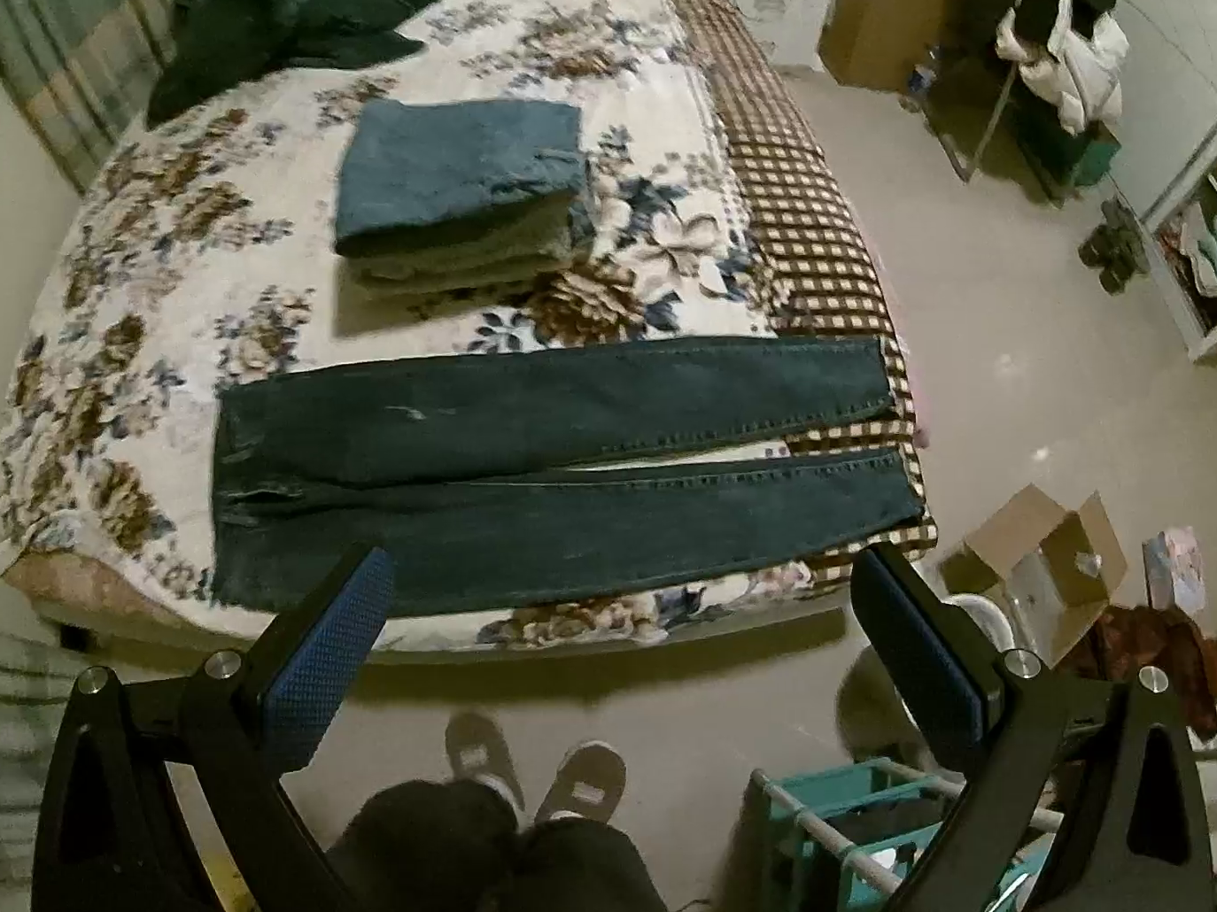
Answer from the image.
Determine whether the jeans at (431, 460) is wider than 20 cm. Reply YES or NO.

YES

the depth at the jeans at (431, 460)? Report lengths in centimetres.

Close to 59.1 cm.

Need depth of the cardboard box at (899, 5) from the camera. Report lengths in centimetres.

Approximately 136.5 cm.

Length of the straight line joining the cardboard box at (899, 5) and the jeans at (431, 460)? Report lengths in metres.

Roughly 1.995 m in a straight line.

